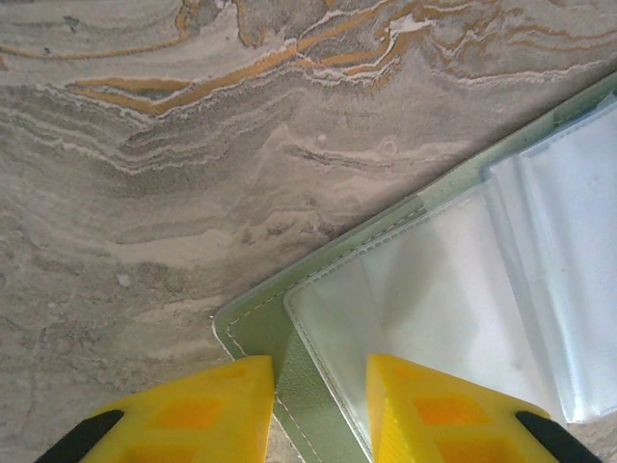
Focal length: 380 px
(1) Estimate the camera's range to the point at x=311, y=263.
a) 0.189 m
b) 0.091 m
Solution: b
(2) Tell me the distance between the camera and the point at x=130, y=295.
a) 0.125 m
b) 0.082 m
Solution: b
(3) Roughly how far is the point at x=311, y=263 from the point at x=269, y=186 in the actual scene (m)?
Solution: 0.021 m
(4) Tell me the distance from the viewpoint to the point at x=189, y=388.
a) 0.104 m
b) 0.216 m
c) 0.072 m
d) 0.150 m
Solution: c
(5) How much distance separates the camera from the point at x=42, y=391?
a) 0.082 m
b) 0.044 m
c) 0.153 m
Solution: a
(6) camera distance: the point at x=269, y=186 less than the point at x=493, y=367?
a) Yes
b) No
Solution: a
